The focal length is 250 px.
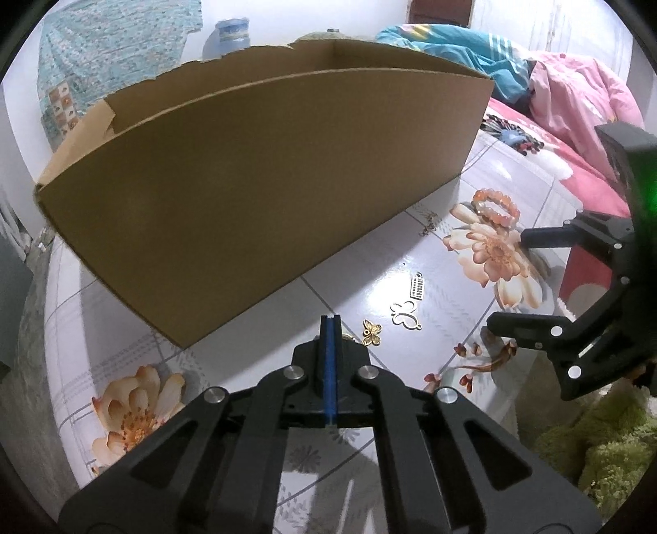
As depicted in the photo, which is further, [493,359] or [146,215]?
[493,359]

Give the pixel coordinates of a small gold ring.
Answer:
[349, 337]

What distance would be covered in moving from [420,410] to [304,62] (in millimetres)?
350

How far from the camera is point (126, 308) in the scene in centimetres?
12.8

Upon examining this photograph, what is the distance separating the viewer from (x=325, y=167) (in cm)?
10.0

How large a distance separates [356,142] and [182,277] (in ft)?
0.299

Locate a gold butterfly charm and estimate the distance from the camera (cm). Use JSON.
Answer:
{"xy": [372, 330], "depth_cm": 13.3}

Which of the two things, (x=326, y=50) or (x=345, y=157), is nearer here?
(x=345, y=157)

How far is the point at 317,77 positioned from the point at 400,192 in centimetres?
11.3

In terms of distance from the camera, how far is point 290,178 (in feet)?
0.300

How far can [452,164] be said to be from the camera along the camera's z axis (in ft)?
0.651

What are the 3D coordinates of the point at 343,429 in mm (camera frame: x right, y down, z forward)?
(6, 80, 101)

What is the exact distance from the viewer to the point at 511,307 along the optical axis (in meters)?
0.142

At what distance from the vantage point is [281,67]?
0.231 metres

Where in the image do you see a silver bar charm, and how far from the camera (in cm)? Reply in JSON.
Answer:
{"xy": [417, 285], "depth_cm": 15.1}

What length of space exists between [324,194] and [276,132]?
44 mm

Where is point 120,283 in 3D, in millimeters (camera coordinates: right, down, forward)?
(-75, 8, 67)

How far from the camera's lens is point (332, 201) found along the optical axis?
121mm

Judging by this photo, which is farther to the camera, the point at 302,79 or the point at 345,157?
the point at 345,157

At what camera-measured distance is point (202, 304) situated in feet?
0.347
